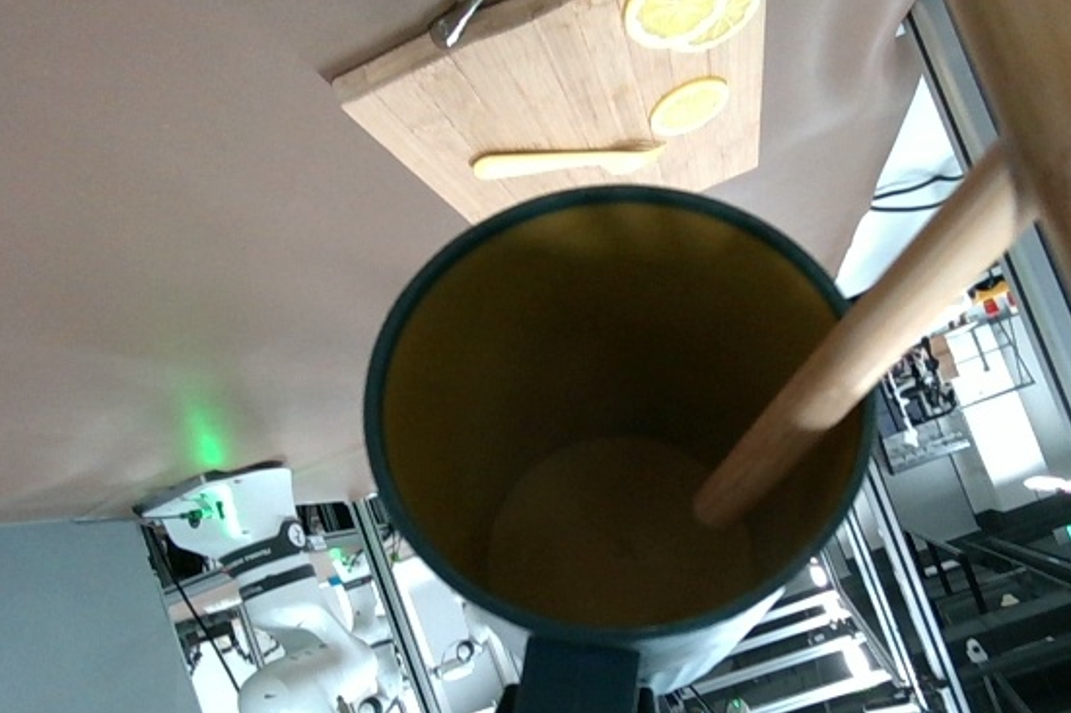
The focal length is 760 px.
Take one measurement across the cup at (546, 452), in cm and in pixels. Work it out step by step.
True size ≈ 7.7 cm
Endpoints: (382, 333), (763, 611)
Size in the image = √((763 - 382)² + (611 - 333)²) = 472 px
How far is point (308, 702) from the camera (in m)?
1.07
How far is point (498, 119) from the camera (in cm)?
45.6
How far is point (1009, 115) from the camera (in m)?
0.08
